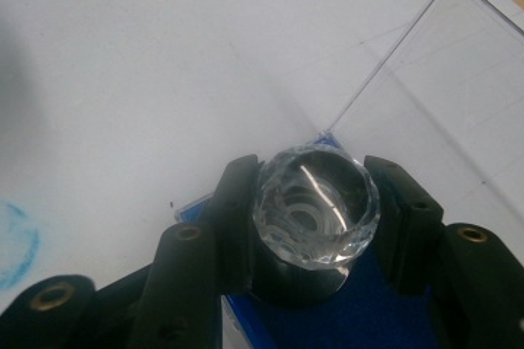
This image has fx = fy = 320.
the faceted crystal ball how wide
a: 0.9 centimetres b: 6.8 centimetres c: 3.5 centimetres d: 1.7 centimetres
c
